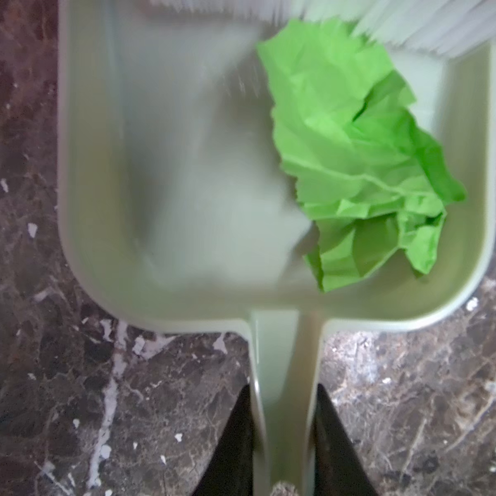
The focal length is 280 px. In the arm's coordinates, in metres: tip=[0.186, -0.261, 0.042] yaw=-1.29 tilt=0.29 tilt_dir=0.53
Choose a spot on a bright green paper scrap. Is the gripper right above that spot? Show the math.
Bright green paper scrap: pixel (344, 71)
Going straight down, the gripper lands at: (280, 401)
Gap right in the image ≈ 0.019 m
Gap up in the image ≈ 0.098 m
Image right, in the arm's axes = (cos(yaw), sin(yaw)) = (cos(-1.29), sin(-1.29)) = (0.277, -0.961)
Image up, in the arm's axes = (-sin(yaw), cos(yaw)) = (0.961, 0.277)
Move = gap right × image right + gap up × image up = 0.019 × (0.277, -0.961) + 0.098 × (0.961, 0.277) = (0.099, 0.009) m
Target = tip + move = (0.186, -0.261) + (0.099, 0.009) = (0.285, -0.252) m
Distance to move = √(0.099² + 0.009²) = 0.099 m
Lined up (within 0.02 m)? 0.099 ≥ 0.02, so no
